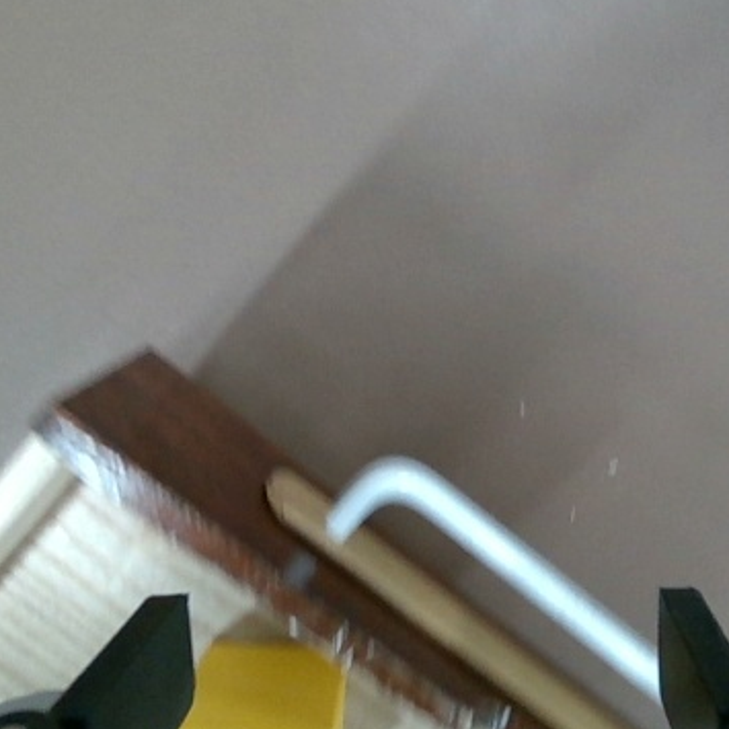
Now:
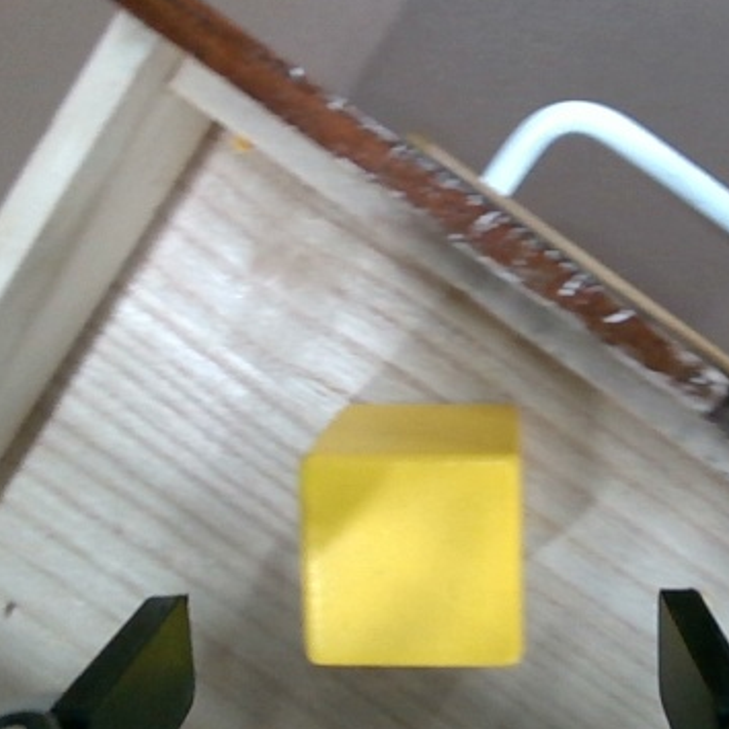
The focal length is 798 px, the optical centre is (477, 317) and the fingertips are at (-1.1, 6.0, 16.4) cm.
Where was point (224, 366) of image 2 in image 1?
[113, 606]
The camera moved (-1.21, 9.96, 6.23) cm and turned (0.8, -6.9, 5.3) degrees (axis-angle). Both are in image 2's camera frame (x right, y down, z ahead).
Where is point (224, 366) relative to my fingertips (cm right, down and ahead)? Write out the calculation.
Same point in image 1: (113, 606)
Lens distortion: small
With the camera's turn undone = (113, 606) rotated by (-0.8, 6.9, -5.3) degrees = (249, 633)
Shift in y = 633 − 366 = 267 px
Pixels from centre = 633 − 317 = 316 px
Depth = (focal length × move down − pixels from centre × move ahead) / shift = (798 × 9.96 − 316 × 6.23) / 267 = (7948.08 − 1968.68) / 267 = 5979.4 / 267 = 22.4 cm
Right of the camera = (x − centre x) × depth / focal length = (224 − 477) × 22.4 / 798 = -7.1 cm
Down from the camera = (y − centre y) × depth / focal length = (366 − 317) × 22.4 / 798 = 1.4 cm
From the fingertips = (right, down, depth) − fingertips = (-7.1, 1.4, 22.4) − (-1.1, 6.0, 16.4) = (-6.0, -4.6, 6.0) cm
Between the fingers? no
